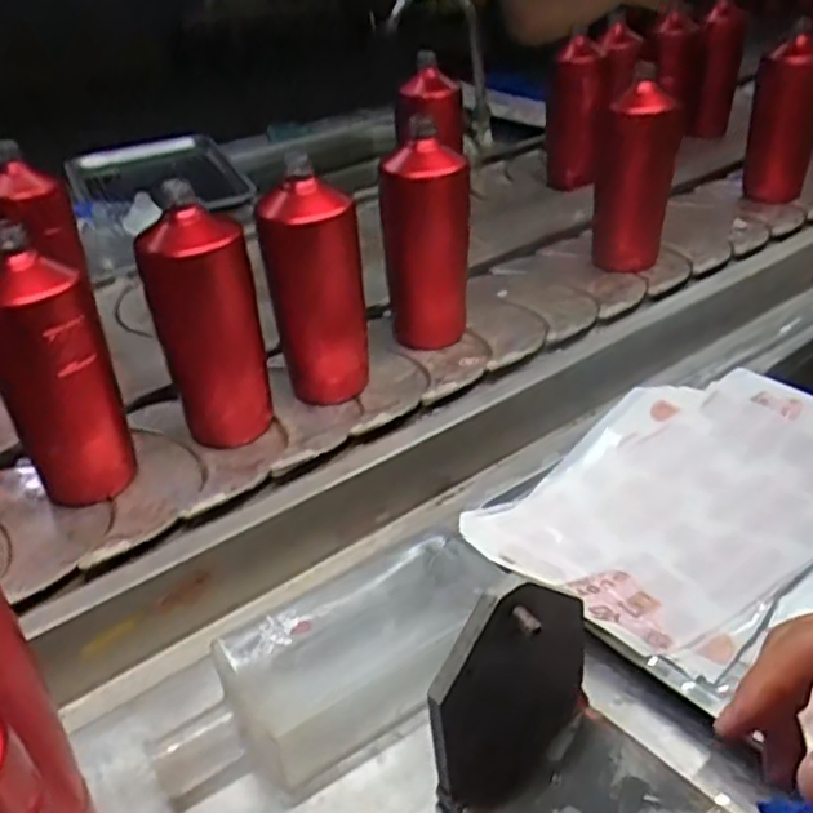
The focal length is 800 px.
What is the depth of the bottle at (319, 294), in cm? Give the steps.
Edges: (294, 152), (337, 404)
Real size ≈ 21.2 cm
Apparent size = √((337 − 294)² + (404 − 152)²) = 256 px
Depth = focal length × real size ÷ apparent size = 800 × 21.2 ÷ 256 = 66.2 cm
